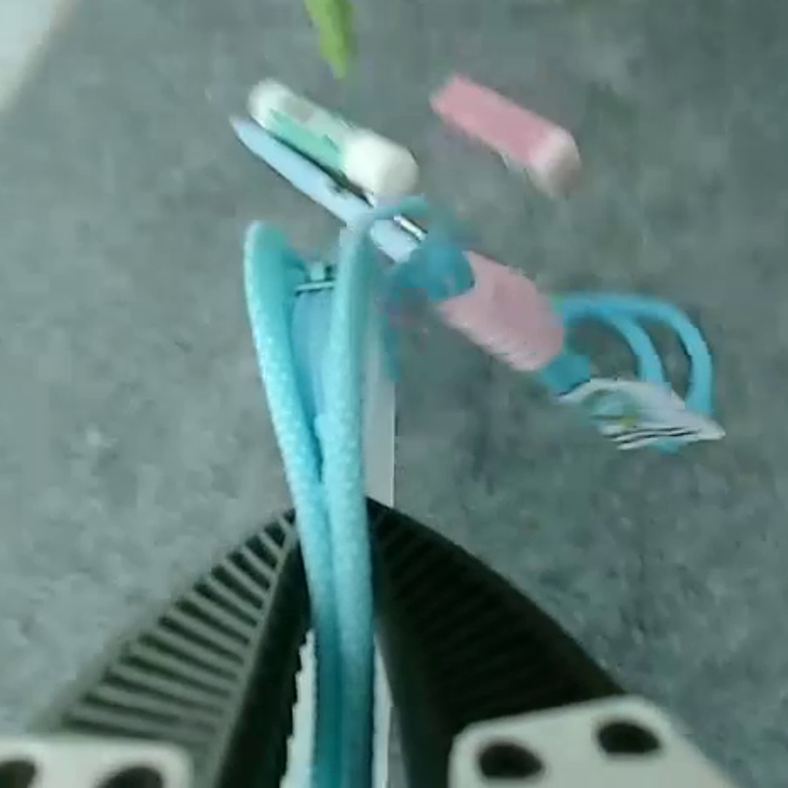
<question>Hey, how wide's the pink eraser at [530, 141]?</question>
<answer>1.6 centimetres</answer>
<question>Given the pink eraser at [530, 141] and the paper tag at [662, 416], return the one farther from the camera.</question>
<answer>the pink eraser</answer>
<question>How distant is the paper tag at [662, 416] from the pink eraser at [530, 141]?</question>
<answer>10.5 centimetres</answer>
